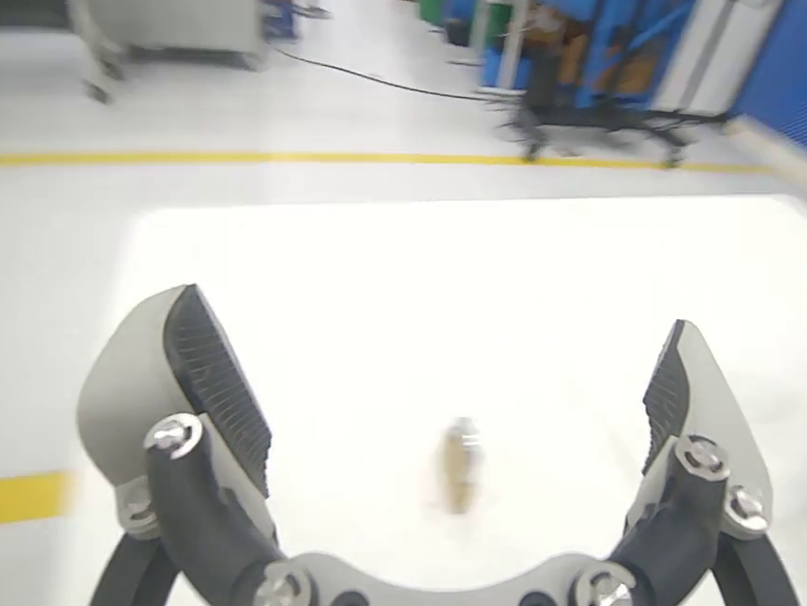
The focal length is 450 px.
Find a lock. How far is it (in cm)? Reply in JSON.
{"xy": [458, 467], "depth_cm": 28.0}
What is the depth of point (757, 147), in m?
3.41
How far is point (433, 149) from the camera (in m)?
2.42
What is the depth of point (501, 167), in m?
2.40
